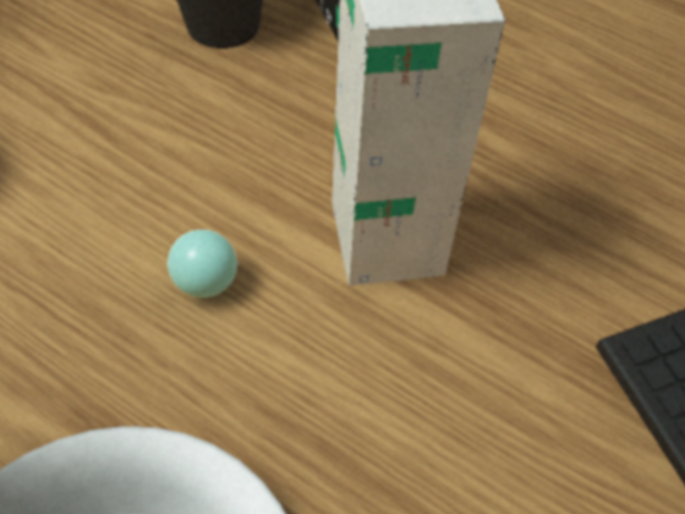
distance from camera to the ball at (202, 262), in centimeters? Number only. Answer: 50.2
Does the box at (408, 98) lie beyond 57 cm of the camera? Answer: no
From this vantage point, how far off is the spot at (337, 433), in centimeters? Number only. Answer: 48.0
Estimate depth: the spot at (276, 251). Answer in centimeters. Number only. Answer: 55.8
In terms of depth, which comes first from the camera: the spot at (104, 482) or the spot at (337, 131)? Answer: spot at (104, 482)
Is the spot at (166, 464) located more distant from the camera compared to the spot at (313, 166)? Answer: no
